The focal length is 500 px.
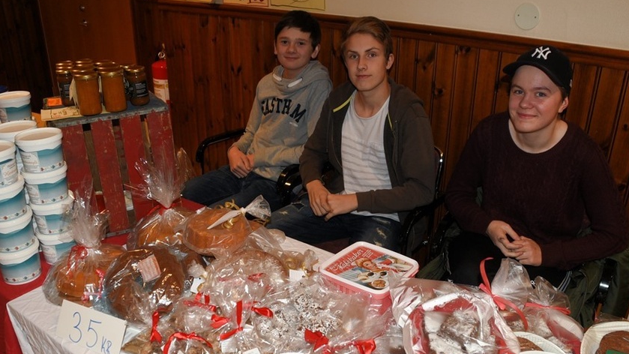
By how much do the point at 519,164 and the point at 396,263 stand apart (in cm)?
80

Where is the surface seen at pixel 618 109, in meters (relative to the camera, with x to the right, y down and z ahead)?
(1.16, -0.26, 1.96)

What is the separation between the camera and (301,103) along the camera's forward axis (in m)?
2.67

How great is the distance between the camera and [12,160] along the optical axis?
4.64ft

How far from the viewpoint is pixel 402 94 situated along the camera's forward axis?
86.5 inches

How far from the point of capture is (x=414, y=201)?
83.2 inches

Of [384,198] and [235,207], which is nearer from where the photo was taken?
[235,207]

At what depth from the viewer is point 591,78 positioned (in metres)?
1.99

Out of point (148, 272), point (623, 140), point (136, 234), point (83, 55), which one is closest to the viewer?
point (148, 272)

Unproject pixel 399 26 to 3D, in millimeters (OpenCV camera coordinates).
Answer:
(407, -717, 2423)

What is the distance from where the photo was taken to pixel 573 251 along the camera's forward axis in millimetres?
1819

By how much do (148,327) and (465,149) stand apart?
145cm

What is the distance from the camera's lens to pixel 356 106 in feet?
7.66

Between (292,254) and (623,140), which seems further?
(623,140)

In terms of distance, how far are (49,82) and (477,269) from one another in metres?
5.62

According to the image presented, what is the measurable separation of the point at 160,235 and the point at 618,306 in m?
1.67

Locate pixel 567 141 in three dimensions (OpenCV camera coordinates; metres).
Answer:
(0.92, -0.13, 1.85)

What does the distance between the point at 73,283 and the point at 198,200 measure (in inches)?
53.3

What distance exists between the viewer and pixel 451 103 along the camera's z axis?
2406 millimetres

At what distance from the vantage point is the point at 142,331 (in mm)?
1262

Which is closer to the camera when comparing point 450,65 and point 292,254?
point 292,254

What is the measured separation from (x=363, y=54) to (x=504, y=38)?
1.90ft

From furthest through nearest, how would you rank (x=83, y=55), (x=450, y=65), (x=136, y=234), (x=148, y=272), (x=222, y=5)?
(x=83, y=55) > (x=222, y=5) > (x=450, y=65) > (x=136, y=234) > (x=148, y=272)
